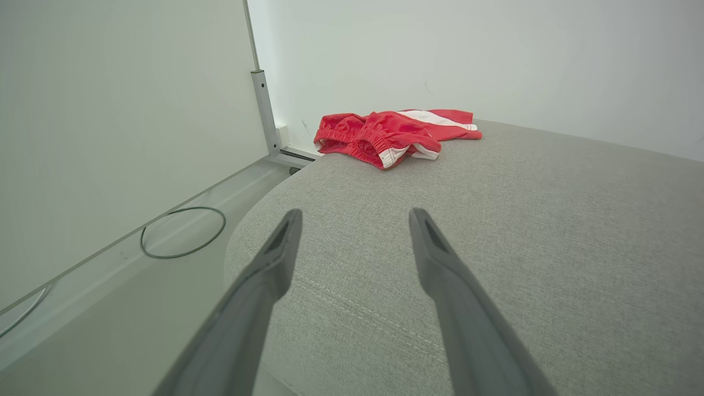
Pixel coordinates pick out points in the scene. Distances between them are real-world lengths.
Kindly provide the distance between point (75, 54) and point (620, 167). 940 millimeters
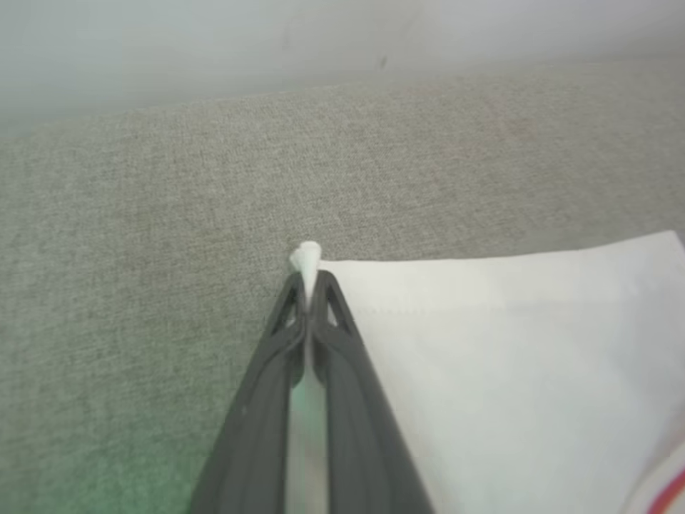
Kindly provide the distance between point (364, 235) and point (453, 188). 48 millimeters
